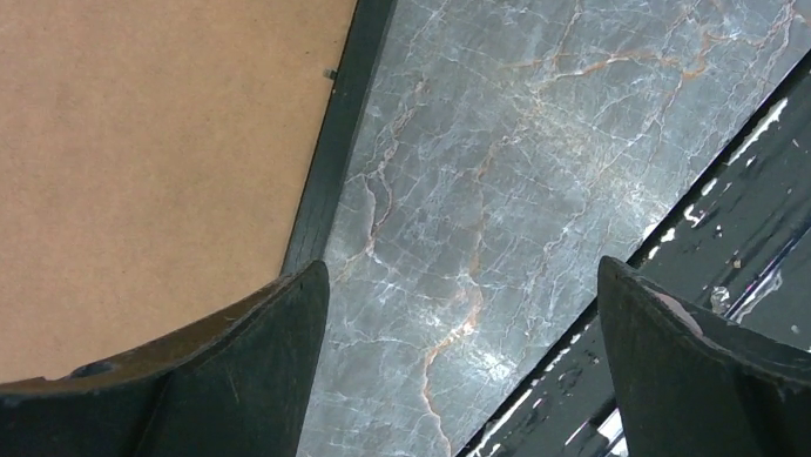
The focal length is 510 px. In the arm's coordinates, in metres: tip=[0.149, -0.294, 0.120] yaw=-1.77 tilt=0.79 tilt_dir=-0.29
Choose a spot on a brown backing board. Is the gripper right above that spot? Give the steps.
Brown backing board: at (154, 35)
Going straight down, the gripper lands at: (444, 224)
Gap right in the image ≈ -0.132 m
Gap up in the image ≈ 0.089 m
Image right, in the arm's axes = (cos(yaw), sin(yaw)) = (cos(-1.77), sin(-1.77)) = (-0.198, -0.980)
Image up, in the arm's axes = (-sin(yaw), cos(yaw)) = (0.980, -0.198)
Move = gap right × image right + gap up × image up = -0.132 × (-0.198, -0.980) + 0.089 × (0.980, -0.198) = (0.113, 0.112) m
Target = tip + move = (0.149, -0.294) + (0.113, 0.112) = (0.262, -0.182) m
Length of the move = √(0.113² + 0.112²) = 0.159 m
Lined up (within 0.02 m)? 0.159 ≥ 0.02, so no
